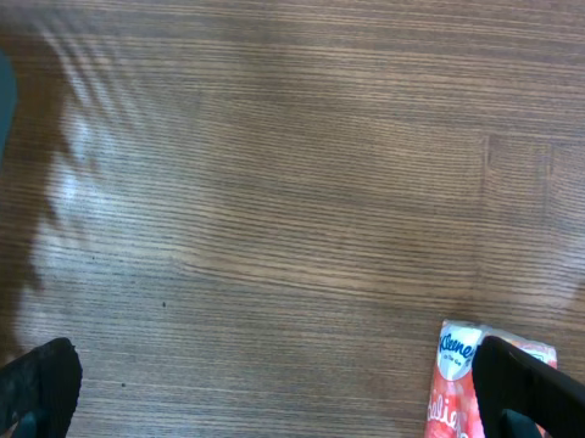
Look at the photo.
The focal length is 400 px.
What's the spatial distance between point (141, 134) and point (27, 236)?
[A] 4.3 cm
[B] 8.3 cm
B
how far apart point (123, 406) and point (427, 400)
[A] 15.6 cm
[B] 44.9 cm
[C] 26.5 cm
A
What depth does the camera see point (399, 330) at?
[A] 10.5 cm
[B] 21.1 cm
B
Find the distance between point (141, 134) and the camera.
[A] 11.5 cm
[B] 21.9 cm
B
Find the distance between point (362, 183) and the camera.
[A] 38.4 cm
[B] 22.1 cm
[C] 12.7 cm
B
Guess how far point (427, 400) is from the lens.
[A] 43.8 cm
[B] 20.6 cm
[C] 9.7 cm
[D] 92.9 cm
B
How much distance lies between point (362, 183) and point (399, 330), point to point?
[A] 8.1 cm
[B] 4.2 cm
A
